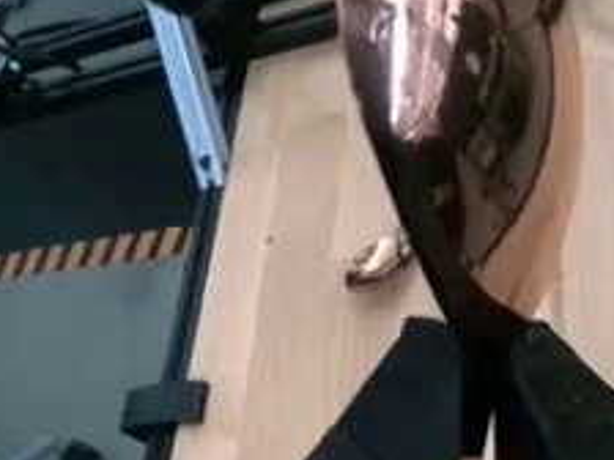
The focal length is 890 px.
**Question:** Give the depth of the spot at pixel <538, 42> relative to the camera. Tell me briefly.
**Answer:** About 0.092 meters from the camera.

**Question:** Can you tell how far the spot at pixel <163, 395> is from the camera? Tell me briefly.
**Answer:** Roughly 0.538 meters.

**Question:** From the camera, how far is the spot at pixel <555, 39>? Tell me briefly.
**Answer:** Approximately 0.096 meters.

